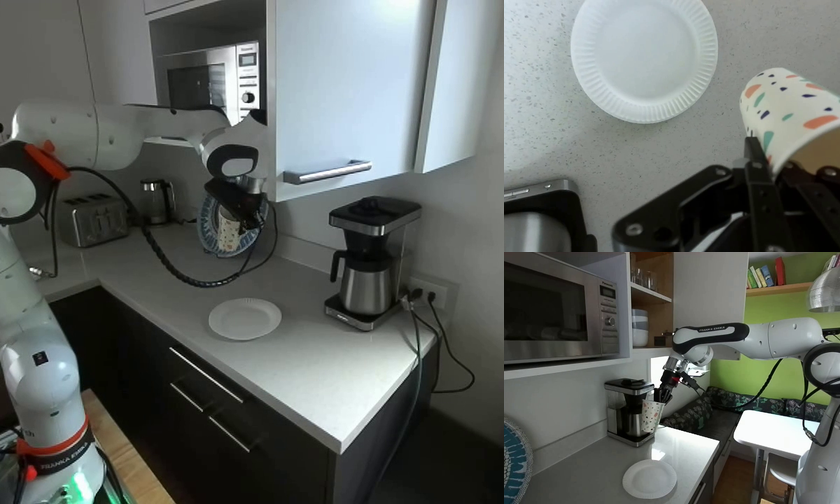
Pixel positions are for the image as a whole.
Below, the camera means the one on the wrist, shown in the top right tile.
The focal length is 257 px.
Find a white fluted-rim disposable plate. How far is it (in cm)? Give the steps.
Location: (648, 48)
Opposite edges: (571, 61), (717, 61)
Span in the image = 717 − 571 = 146 px
Physical span ≈ 22.8 cm
Depth = focal length × physical span / span in the image = 257 × 22.8 / 146 = 40.1 cm
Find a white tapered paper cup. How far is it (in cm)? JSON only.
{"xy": [791, 101], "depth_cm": 14.8}
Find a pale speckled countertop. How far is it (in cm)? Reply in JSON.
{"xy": [679, 150], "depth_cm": 52.6}
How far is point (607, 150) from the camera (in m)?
0.448
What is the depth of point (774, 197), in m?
0.095
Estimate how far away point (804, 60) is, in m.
0.573
